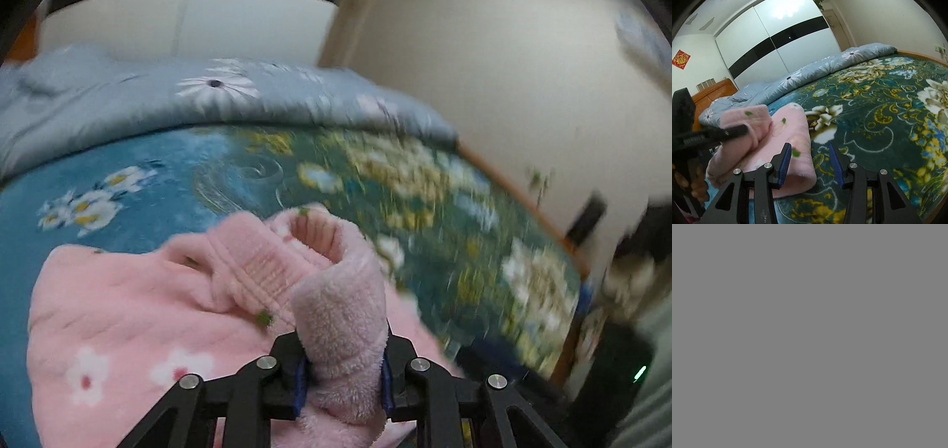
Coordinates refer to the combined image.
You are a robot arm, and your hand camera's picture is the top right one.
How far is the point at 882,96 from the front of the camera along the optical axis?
0.217 meters

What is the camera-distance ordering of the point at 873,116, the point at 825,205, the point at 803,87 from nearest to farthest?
1. the point at 825,205
2. the point at 873,116
3. the point at 803,87

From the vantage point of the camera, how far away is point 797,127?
0.617 ft

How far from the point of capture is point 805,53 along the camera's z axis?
1.563 m

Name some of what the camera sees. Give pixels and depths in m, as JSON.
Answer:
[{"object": "grey-blue daisy quilt", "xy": [810, 72], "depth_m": 0.596}]

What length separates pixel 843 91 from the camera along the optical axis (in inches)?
13.05

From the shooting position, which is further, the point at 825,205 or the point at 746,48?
the point at 746,48

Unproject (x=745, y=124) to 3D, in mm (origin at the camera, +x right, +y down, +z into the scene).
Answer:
(-102, 10, 147)

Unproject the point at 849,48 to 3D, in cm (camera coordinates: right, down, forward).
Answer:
(56.5, -96.9, 115.8)

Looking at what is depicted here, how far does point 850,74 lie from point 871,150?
415mm

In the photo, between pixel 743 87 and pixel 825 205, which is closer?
pixel 825 205

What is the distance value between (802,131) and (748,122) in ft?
0.316

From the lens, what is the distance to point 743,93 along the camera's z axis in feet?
3.488

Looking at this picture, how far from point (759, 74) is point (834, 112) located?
6.185 ft

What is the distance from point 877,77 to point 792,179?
15.62 inches

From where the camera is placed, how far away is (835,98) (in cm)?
31.5

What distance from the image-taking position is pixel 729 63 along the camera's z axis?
1441mm

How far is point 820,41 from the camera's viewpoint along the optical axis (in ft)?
4.785
